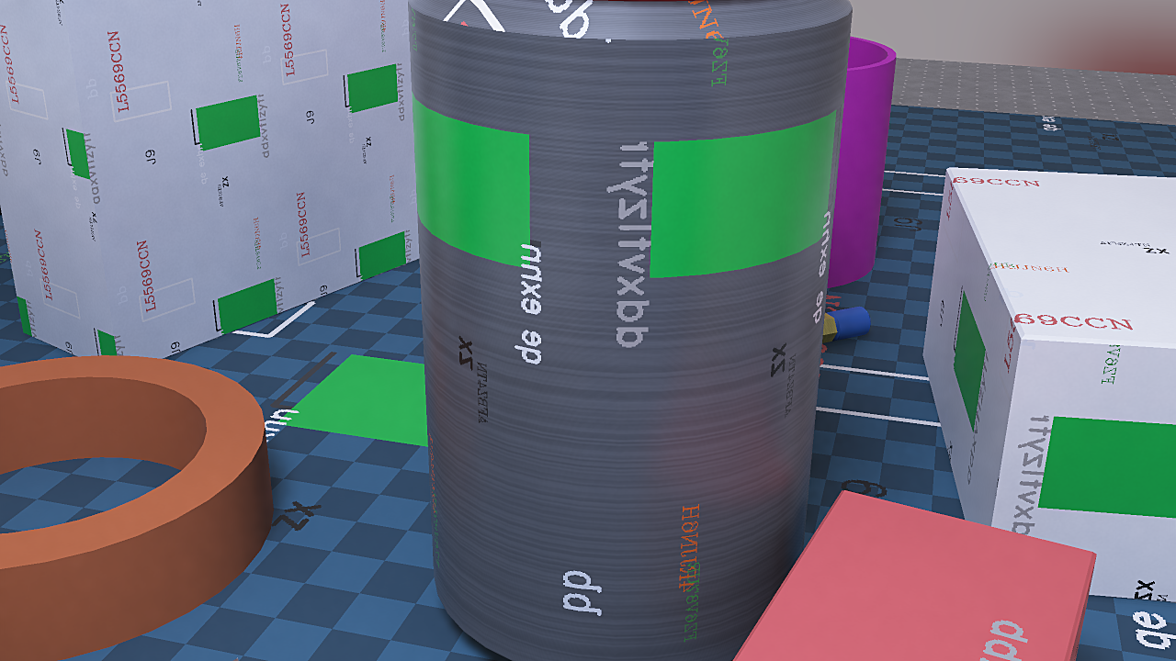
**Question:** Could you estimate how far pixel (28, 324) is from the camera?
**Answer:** about 0.412 m

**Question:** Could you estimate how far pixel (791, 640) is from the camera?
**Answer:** about 0.214 m

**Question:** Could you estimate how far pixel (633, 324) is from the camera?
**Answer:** about 0.220 m

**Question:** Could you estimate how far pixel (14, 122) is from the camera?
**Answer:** about 0.378 m

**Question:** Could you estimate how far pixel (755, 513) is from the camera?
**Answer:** about 0.245 m

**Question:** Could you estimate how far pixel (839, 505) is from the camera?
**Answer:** about 0.254 m

